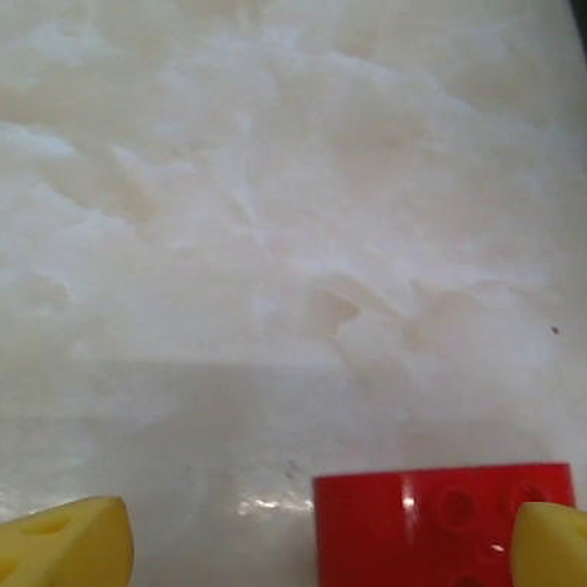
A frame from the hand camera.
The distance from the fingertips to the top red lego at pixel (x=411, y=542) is 3.1 centimetres.
